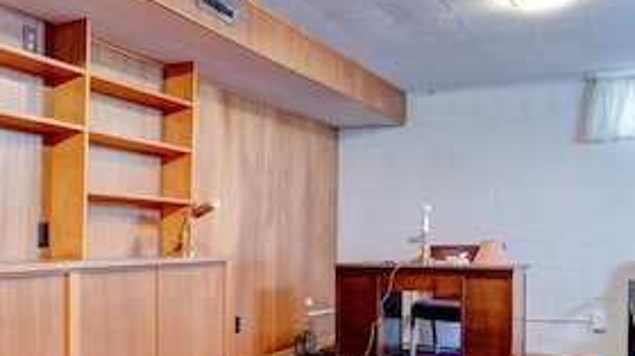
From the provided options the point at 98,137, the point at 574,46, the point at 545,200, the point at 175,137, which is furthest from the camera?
the point at 545,200

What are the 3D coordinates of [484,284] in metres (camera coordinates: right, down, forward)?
(1.04, 0.69, 4.89)

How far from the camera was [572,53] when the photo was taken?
565 centimetres

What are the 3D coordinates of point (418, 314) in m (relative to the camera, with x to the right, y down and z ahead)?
(0.75, 1.05, 5.75)

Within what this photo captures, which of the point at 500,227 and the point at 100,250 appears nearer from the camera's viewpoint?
the point at 100,250

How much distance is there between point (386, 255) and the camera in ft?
22.5

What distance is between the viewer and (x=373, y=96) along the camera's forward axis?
6.05m

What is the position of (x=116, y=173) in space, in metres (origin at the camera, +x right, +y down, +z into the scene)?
(-1.17, -0.03, 4.20)

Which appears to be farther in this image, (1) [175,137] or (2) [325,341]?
(2) [325,341]

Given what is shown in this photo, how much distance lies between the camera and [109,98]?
412cm

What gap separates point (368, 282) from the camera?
5.11 metres

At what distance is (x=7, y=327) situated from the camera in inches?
105

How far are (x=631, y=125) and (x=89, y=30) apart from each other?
14.3 ft

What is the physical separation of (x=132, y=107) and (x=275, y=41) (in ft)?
3.07

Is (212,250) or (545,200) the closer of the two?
(212,250)

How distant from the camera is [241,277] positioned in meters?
5.38

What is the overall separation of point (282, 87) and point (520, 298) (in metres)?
2.19

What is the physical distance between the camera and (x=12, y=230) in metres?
3.36

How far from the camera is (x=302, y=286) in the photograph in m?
6.35

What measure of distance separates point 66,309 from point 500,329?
9.53 ft

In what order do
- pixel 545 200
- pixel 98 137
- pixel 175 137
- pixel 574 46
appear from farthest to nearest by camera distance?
1. pixel 545 200
2. pixel 574 46
3. pixel 175 137
4. pixel 98 137

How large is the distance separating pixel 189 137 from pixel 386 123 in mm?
2722

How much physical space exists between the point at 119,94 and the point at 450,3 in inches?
76.0
